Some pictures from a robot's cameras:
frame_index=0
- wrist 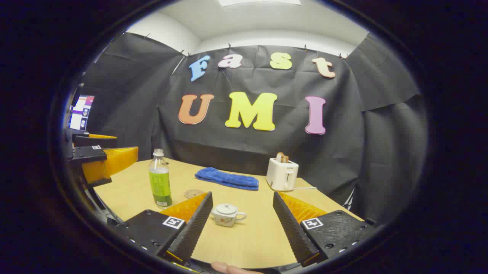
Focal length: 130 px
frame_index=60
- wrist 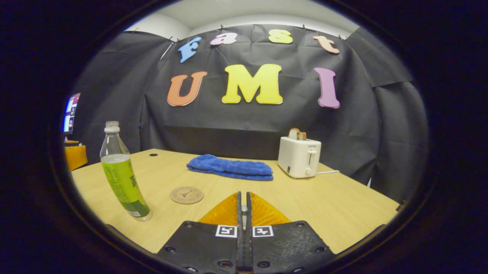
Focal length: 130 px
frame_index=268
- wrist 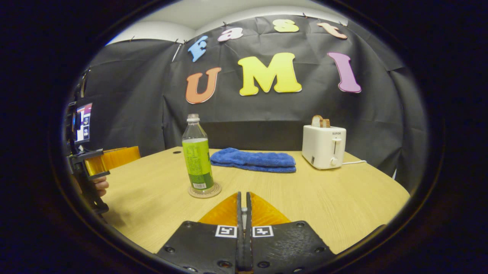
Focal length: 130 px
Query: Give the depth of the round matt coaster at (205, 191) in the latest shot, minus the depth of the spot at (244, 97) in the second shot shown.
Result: -0.413 m
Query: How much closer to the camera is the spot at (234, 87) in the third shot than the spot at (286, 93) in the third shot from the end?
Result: 0.126 m
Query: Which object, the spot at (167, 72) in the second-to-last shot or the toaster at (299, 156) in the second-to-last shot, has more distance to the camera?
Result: the spot at (167, 72) in the second-to-last shot
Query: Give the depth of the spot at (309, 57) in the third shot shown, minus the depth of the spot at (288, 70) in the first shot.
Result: -0.351 m
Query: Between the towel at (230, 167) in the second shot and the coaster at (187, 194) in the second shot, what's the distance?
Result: 0.210 m
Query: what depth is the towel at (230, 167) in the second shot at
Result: 0.445 m
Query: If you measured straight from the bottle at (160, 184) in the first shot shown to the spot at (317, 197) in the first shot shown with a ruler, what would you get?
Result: 0.645 m
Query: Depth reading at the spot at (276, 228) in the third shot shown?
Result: 0.061 m
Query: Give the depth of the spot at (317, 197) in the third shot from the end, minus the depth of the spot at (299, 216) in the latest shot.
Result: 0.286 m
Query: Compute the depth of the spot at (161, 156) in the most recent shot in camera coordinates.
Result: 0.588 m
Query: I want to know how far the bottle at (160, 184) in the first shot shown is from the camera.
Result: 0.245 m
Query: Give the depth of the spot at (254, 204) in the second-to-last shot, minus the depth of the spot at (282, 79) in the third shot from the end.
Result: -0.722 m
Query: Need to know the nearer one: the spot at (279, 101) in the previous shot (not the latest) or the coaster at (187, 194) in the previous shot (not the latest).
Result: the coaster at (187, 194) in the previous shot (not the latest)
